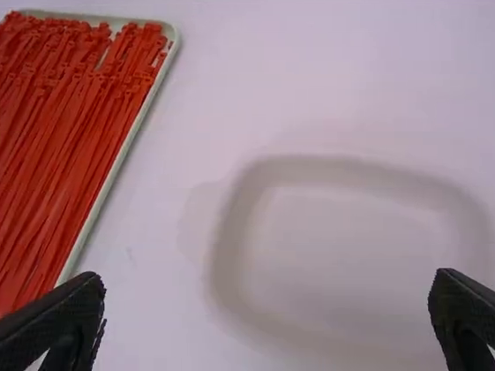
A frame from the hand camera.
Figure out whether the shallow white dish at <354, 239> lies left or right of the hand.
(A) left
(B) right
B
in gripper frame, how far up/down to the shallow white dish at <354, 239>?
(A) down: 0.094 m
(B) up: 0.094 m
A
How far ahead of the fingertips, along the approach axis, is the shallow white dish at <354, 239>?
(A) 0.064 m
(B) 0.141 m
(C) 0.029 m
B
